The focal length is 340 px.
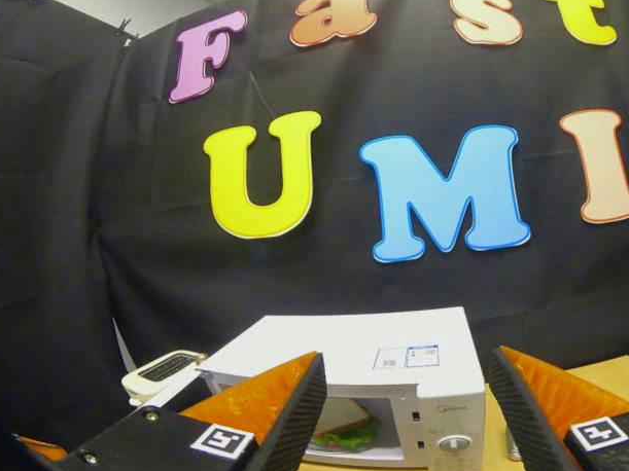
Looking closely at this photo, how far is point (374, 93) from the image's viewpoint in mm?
686

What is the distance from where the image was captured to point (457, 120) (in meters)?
0.635

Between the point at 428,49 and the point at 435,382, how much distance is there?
0.775m

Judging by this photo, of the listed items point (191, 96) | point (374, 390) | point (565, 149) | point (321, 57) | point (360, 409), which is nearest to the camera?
point (374, 390)

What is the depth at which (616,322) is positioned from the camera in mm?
504

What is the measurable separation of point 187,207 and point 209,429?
32.42 inches

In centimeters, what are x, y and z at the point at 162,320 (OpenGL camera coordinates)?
(-45.3, -27.3, -85.1)

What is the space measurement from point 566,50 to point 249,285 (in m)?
1.052

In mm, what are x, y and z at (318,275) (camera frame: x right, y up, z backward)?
(7, -103, -756)

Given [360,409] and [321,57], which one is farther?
[321,57]

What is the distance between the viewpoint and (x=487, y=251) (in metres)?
0.635

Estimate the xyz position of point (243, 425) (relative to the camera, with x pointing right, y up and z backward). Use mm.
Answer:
(-29, -72, -94)

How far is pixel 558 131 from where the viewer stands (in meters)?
0.556

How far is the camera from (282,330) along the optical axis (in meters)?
0.606

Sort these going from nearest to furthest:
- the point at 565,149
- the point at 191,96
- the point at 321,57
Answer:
the point at 565,149
the point at 321,57
the point at 191,96

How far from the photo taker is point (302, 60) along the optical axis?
727mm

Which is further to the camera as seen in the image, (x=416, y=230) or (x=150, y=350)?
(x=150, y=350)

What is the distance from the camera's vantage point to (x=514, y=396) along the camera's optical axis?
9.7 cm

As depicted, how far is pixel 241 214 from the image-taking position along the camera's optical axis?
0.794m

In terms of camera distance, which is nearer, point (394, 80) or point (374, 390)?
point (374, 390)

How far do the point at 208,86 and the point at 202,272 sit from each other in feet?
1.849

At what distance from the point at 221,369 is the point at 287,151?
54.3cm

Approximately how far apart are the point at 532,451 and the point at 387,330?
18.87 inches
